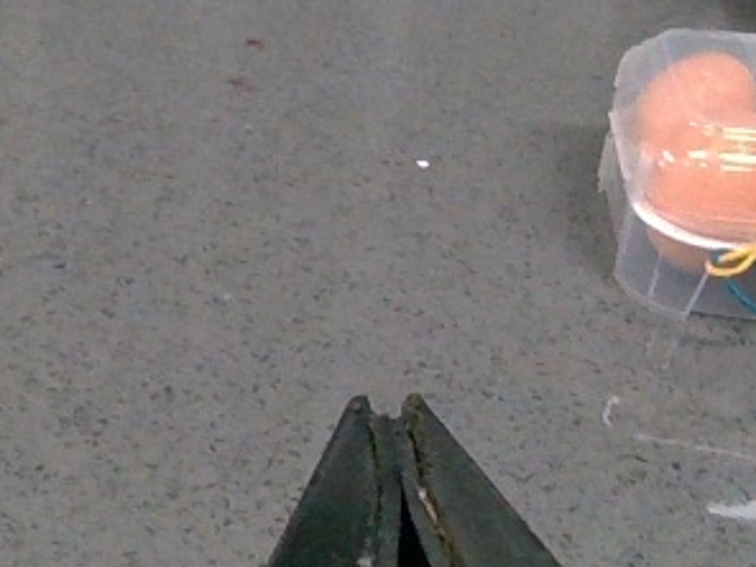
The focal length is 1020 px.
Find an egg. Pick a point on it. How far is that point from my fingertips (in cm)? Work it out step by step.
Where the fingertips would meet: at (368, 434), depth ≈ 10.2 cm
Egg: at (698, 88), depth ≈ 34.4 cm
Forward = object depth - fingertip depth = 34.4 - 10.2 = 24.2 cm
Right of the fingertips ≈ 13.3 cm
Down from the fingertips ≈ -6.6 cm
Straight-line distance = sqrt(forward^2 + right^2 + down^2) = sqrt(24.2^2 + 13.3^2 + (-6.6)^2) = 28.4 cm
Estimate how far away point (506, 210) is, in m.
0.38
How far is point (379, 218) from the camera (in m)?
0.37
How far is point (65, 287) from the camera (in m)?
0.33
